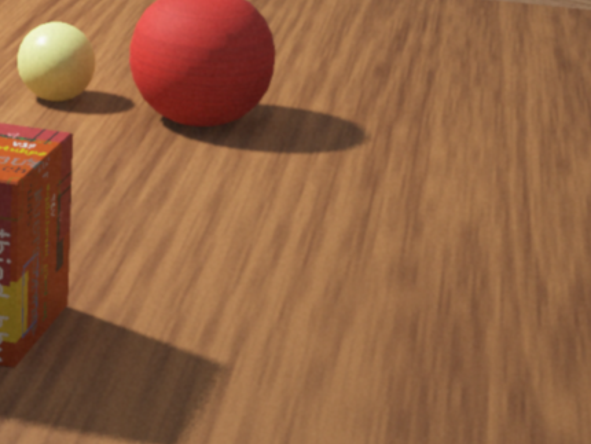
In camera coordinates, the spot at pixel (463,219) has a depth of 83 cm.
The ball near (57,62) and the spot at pixel (121,58) sit about 12 cm from each other.
From the viewpoint of this photo, the ball near (57,62) is 93 cm away.
From the viewpoint of this photo, the spot at pixel (55,356) is 65 cm away.
The depth of the spot at pixel (121,58) is 104 cm.
The spot at pixel (24,256) lies at roughly 63 cm from the camera.
